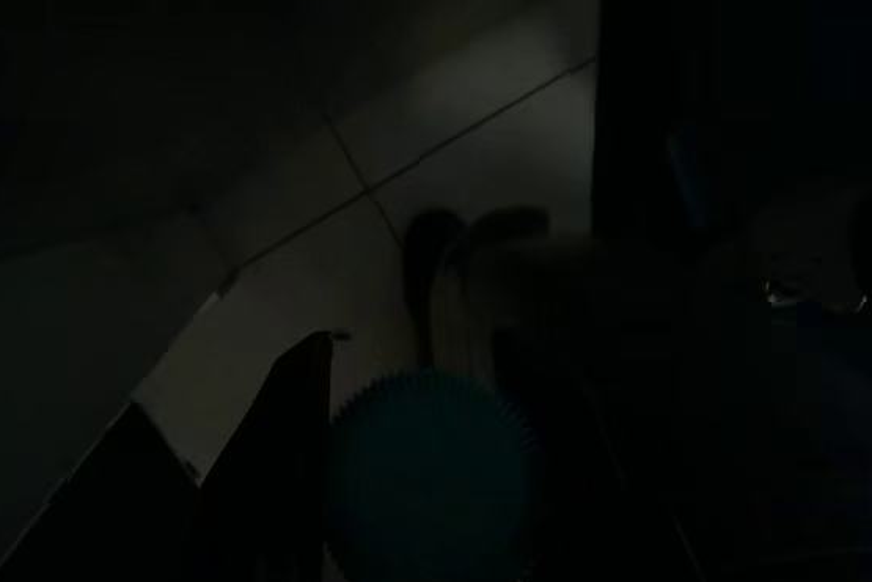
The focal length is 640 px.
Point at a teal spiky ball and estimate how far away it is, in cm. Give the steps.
Location: (429, 489)
Endpoints: (326, 494), (536, 494)
Apparent size = 536 − 326 = 210 px
Actual size ≈ 2.5 cm
Distance = focal length × actual size ÷ apparent size = 640 × 2.5 ÷ 210 = 7.6 cm
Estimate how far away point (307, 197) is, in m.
0.609
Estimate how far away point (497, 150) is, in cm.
61.4
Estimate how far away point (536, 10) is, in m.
0.592
